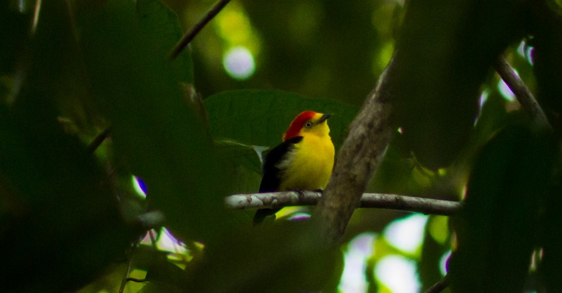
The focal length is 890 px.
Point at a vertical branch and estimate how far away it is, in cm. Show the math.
Position in the image: (357, 161)
Opposite edges: (326, 238), (394, 58)
Size in pixels = √((394 - 326)² + (238 - 58)²) = 192 px
Physical size ≈ 12.5 cm
Depth = focal length × physical size / size in pixels = 890 × 12.5 / 192 = 57.9 cm
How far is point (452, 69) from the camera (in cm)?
40.1
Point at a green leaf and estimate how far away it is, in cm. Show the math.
Position in the image: (270, 116)
Opposite edges: (208, 115), (354, 116)
Size in pixels = √((354 - 208)² + (116 - 115)²) = 146 px
Physical size ≈ 10.7 cm
Depth = focal length × physical size / size in pixels = 890 × 10.7 / 146 = 65.2 cm
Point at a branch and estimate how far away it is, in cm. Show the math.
Position in the image: (364, 202)
Opposite edges: (224, 199), (460, 206)
Size in pixels = √((460 - 224)² + (206 - 199)²) = 236 px
Physical size ≈ 18.4 cm
Depth = focal length × physical size / size in pixels = 890 × 18.4 / 236 = 69.4 cm
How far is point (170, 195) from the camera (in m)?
0.393
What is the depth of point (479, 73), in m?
0.401
